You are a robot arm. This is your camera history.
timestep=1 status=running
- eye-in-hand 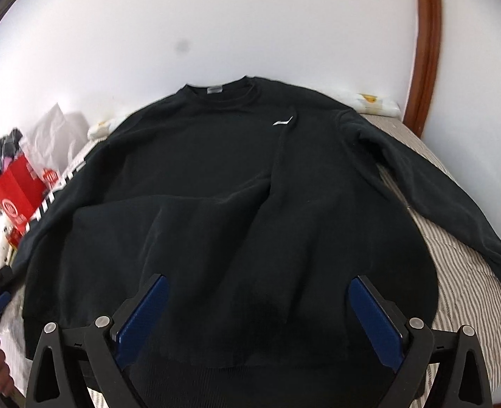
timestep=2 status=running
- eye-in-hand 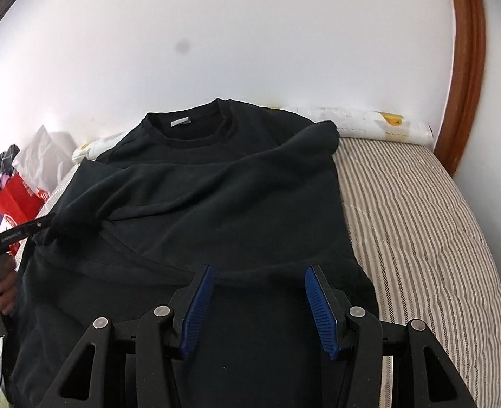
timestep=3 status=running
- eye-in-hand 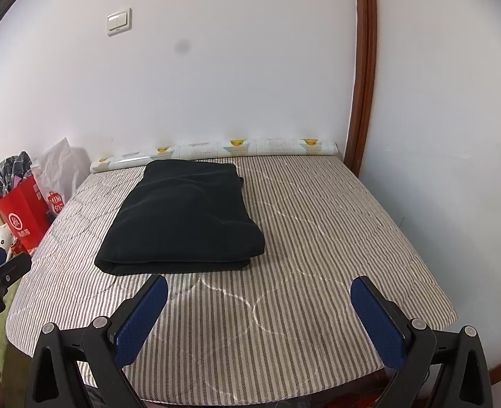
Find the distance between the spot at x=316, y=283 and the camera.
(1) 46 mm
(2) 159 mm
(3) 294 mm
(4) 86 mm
(3) 294 mm
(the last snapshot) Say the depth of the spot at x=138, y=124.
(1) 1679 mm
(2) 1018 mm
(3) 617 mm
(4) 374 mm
(3) 617 mm
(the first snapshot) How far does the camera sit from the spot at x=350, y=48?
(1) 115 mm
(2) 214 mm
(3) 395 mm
(3) 395 mm
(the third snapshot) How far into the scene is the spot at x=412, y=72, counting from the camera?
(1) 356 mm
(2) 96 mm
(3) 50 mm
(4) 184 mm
(1) 356 mm
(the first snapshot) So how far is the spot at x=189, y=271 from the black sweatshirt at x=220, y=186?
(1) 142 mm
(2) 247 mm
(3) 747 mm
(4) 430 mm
(1) 142 mm
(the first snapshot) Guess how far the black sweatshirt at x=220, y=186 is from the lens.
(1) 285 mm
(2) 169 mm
(1) 285 mm
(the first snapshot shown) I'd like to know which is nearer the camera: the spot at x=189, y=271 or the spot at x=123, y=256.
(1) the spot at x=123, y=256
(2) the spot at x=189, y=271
(2) the spot at x=189, y=271
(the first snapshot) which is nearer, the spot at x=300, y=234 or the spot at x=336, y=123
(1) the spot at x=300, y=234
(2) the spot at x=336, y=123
(1) the spot at x=300, y=234
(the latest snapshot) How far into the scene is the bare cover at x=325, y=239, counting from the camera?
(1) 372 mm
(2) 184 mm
(1) 372 mm
